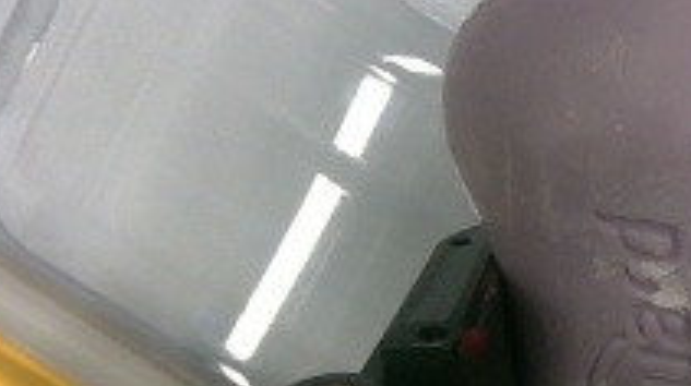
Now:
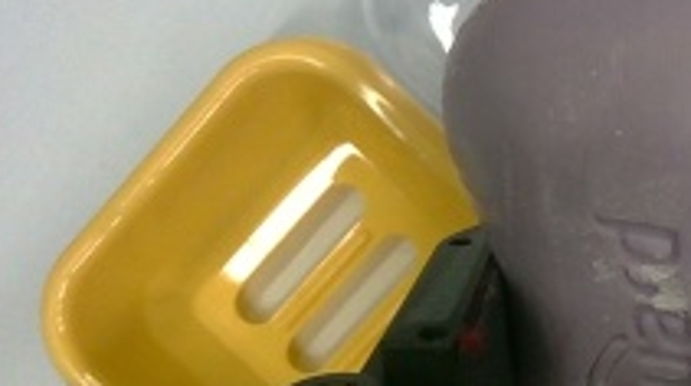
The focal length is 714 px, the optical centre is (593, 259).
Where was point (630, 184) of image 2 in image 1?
moved
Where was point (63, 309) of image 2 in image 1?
out of view
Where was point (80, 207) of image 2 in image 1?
out of view
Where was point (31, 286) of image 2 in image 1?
out of view
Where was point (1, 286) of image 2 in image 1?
out of view
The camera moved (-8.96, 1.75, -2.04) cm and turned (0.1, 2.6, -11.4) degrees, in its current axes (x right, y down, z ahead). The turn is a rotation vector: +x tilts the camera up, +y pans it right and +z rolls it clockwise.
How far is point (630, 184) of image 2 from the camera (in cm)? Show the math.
Match in image 1: it moved, so can't triangulate
Depth: about 6.7 cm
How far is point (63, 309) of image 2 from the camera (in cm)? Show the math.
Match in image 1: out of view, so can't triangulate
Depth: about 14.8 cm
